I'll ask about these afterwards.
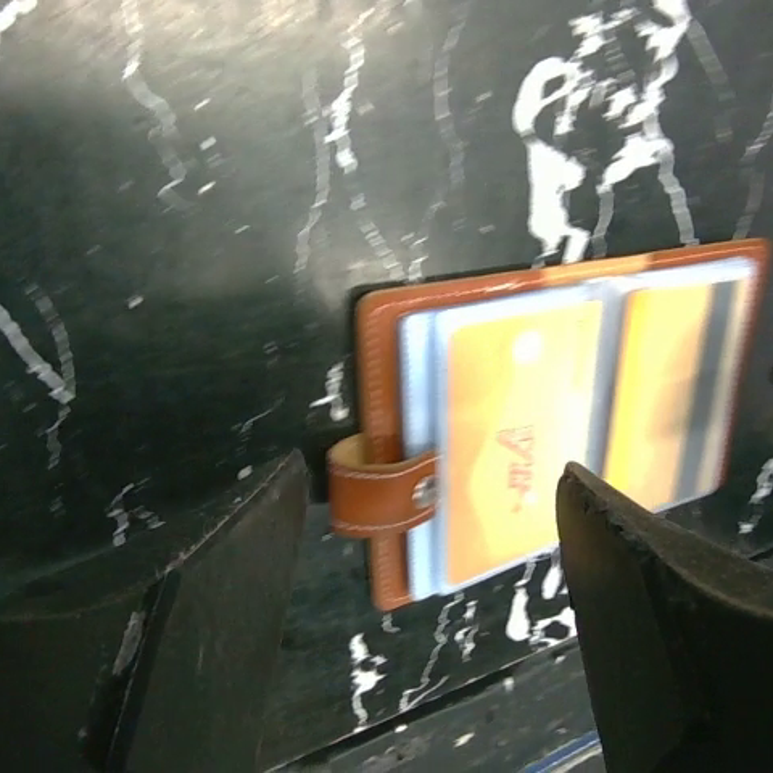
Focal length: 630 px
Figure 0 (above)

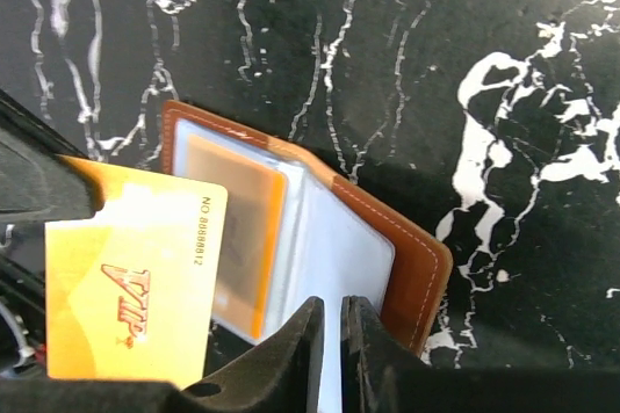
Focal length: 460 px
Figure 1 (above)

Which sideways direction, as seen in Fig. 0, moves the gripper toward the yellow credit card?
right

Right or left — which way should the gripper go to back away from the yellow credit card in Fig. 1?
right

